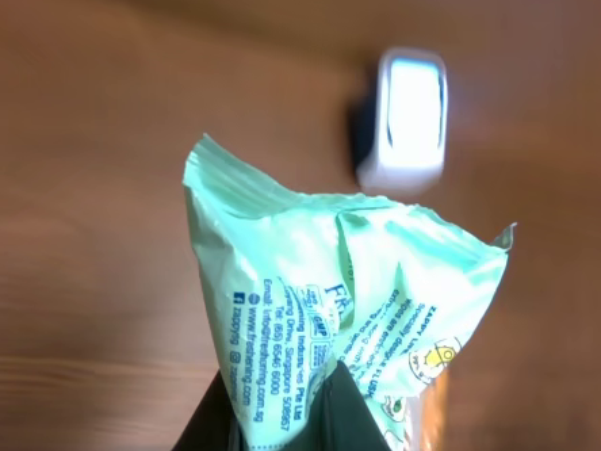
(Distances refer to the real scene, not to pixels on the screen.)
distance the spot at pixel (46, 318) and the spot at pixel (148, 79)
Reply in plain English. Answer: Somewhere around 275 millimeters.
Looking at this photo, is the spot at pixel (218, 25) farther from the camera than the spot at pixel (515, 233)? Answer yes or no. Answer: no
Does the spot at pixel (180, 194) sit beyond the 810 millimeters mark from the camera? Answer yes or no. Answer: no
Is the spot at pixel (46, 318) farther from the camera than the spot at pixel (570, 157)? Answer yes or no. Answer: no
